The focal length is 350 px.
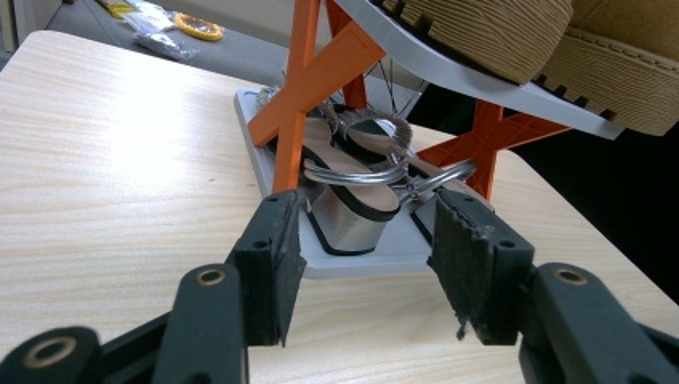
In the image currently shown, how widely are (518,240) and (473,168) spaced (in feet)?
0.860

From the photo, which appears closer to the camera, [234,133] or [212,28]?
[234,133]

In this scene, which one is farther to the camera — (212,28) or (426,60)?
(212,28)

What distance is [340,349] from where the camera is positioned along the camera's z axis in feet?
0.731

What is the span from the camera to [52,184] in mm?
221

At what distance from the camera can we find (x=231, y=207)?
274mm

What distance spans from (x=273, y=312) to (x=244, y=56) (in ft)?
7.372

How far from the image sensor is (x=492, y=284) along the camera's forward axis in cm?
7.2

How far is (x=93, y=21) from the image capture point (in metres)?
1.651

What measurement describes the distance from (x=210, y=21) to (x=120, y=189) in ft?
4.623

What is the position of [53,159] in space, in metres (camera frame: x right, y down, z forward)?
(-0.195, -0.023, 0.235)

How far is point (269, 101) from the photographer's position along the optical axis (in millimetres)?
297

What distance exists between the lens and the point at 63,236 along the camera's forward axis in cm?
20.0

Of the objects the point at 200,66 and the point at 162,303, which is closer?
the point at 162,303

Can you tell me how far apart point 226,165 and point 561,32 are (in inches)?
10.13

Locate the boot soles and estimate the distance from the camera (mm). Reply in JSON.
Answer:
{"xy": [513, 40], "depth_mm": 158}

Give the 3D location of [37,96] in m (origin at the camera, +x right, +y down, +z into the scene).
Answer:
(-0.237, -0.076, 0.271)

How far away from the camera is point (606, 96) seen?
24.2cm
